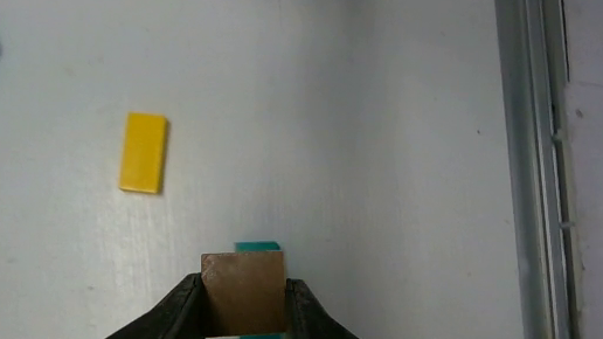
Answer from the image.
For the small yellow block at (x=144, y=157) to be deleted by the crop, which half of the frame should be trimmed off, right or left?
left

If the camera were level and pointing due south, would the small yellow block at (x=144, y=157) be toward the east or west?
east

